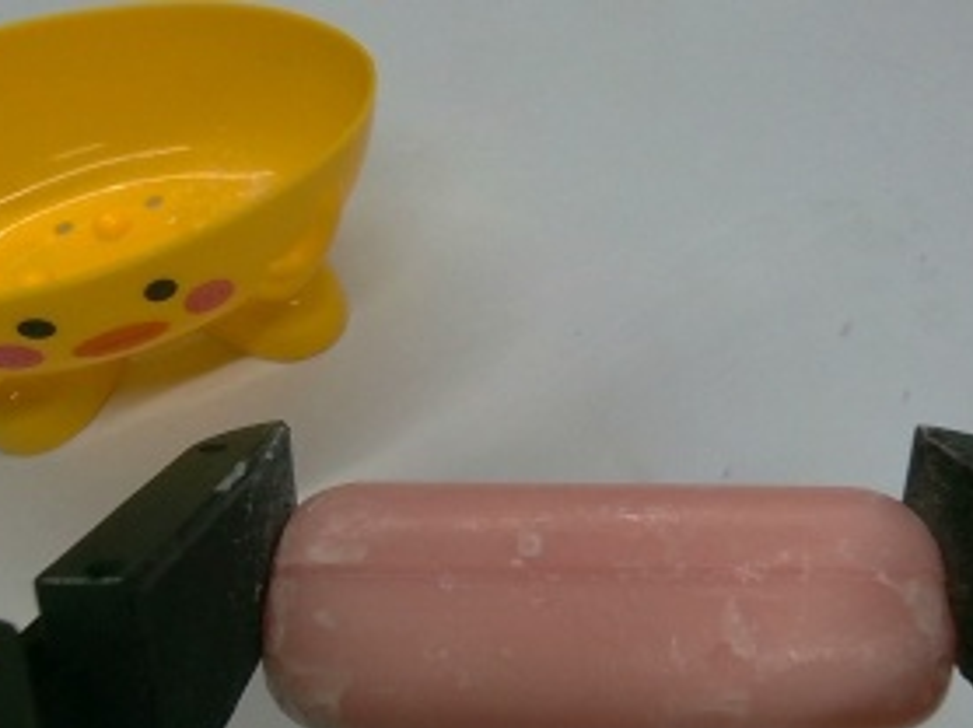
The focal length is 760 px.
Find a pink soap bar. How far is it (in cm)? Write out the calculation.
Pixel: (575, 610)
Opposite edges: (271, 610), (946, 617)
Size in pixels = √((946 − 271)² + (617 − 610)²) = 675 px
Real size ≈ 7.0 cm
Depth = focal length × real size ÷ size in pixels = 760 × 7.0 ÷ 675 = 7.9 cm
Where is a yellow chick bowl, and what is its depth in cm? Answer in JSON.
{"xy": [64, 183], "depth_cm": 17.2}
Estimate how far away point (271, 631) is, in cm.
7.9
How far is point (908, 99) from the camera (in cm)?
24.0
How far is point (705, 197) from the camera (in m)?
0.215
